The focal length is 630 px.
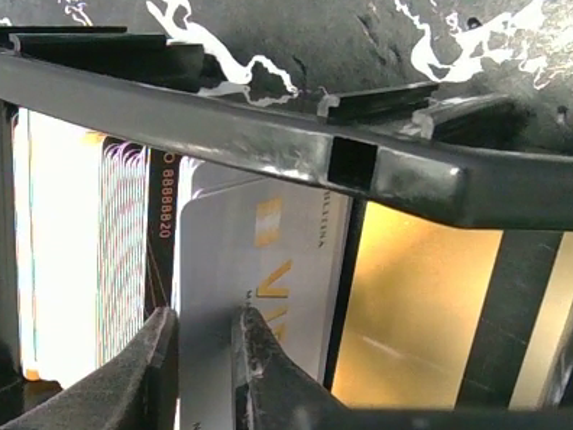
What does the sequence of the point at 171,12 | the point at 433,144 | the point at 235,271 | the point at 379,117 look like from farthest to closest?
the point at 171,12 → the point at 235,271 → the point at 379,117 → the point at 433,144

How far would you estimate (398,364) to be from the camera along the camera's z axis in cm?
17.6

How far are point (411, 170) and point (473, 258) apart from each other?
73mm

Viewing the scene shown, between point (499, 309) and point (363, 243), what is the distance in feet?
0.125

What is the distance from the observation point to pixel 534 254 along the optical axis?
0.487 feet

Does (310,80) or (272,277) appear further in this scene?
(310,80)

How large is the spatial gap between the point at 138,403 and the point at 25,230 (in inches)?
4.00

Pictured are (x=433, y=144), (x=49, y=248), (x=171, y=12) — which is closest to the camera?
(x=433, y=144)

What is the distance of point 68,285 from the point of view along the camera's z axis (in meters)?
0.165

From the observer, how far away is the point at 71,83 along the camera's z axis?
0.121m

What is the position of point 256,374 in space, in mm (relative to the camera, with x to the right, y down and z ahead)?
(-5, 25, 98)

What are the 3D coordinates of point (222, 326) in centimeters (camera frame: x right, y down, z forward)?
(-1.5, 2.6, 14.3)

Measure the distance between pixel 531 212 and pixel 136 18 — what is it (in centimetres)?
15.4

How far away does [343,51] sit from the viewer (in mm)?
172

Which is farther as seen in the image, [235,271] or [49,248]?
[49,248]

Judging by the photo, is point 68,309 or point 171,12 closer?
point 68,309

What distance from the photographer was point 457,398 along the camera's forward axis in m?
0.168

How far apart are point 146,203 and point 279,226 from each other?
0.105 feet

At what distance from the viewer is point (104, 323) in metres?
0.161

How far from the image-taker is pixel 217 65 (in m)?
0.193

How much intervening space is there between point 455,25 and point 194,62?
0.076 metres

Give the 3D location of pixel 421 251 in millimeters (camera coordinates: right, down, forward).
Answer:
(34, 9, 164)

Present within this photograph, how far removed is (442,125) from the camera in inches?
4.48
